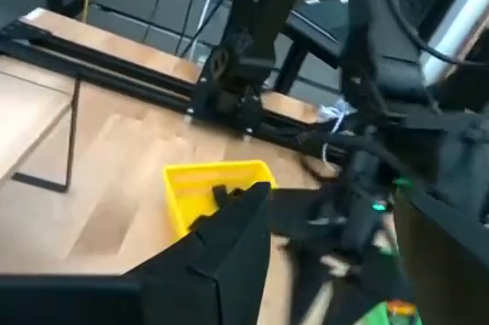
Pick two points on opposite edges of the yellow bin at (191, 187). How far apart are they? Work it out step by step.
Real size ≈ 13.4 cm
Opposite edges: (165, 205), (251, 160)
Size in the image = √((251 - 165)² + (205 - 160)²) = 97 px
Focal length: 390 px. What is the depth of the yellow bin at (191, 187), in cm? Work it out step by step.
Depth = focal length × real size / size in the image = 390 × 13.4 / 97 = 53.9 cm
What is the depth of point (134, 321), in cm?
3.6
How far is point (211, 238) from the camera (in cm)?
7.1
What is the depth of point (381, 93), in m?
0.33
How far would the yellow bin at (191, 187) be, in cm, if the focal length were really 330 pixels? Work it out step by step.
Depth = focal length × real size / size in the image = 330 × 13.4 / 97 = 45.6 cm
